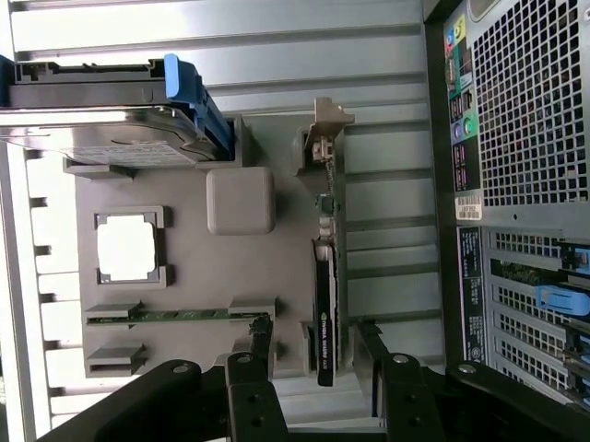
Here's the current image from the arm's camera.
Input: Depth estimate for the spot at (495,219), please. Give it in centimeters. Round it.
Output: 23 cm
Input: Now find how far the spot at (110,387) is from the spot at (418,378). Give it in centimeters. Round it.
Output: 30 cm
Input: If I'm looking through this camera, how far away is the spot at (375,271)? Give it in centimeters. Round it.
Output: 30 cm
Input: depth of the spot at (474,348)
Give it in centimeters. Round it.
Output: 29 cm
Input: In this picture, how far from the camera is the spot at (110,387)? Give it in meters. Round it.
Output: 0.30 m
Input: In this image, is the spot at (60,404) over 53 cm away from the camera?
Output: no
